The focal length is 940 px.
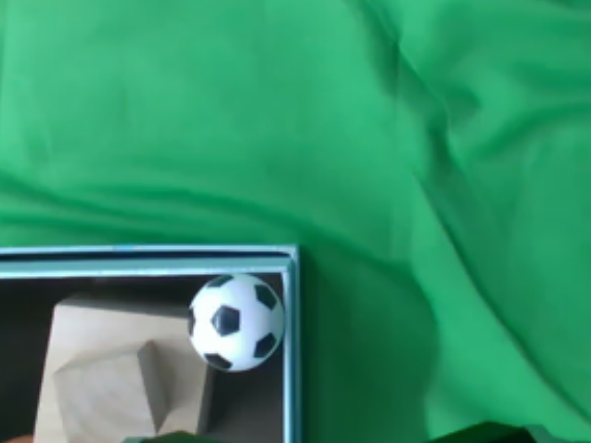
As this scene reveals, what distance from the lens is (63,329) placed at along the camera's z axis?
0.365m

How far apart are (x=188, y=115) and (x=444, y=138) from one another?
115 millimetres

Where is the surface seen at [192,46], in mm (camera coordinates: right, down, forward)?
(-46, -78, 421)

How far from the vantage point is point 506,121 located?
1.362 feet

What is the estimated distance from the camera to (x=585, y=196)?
0.416 m

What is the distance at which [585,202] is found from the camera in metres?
0.416

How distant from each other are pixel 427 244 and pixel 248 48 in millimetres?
119

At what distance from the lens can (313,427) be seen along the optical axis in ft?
1.396

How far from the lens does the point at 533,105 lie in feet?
1.360

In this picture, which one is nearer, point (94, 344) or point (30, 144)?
point (94, 344)

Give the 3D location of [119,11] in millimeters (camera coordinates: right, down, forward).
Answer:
(-78, -94, 422)

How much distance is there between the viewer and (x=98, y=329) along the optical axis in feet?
1.196

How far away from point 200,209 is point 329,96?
77 mm

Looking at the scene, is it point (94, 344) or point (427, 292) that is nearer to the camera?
point (94, 344)

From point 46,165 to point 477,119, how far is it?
193 mm

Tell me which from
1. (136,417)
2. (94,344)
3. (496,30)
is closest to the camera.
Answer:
(136,417)

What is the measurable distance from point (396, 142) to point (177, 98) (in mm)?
100

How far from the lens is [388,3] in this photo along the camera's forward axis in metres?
0.415

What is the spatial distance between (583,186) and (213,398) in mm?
190

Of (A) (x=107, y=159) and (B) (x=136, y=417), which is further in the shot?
(A) (x=107, y=159)

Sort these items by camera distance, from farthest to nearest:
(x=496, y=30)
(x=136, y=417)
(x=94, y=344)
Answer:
(x=496, y=30) → (x=94, y=344) → (x=136, y=417)

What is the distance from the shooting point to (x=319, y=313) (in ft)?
1.387

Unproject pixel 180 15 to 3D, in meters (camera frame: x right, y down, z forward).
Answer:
(-0.052, -0.092, 0.421)
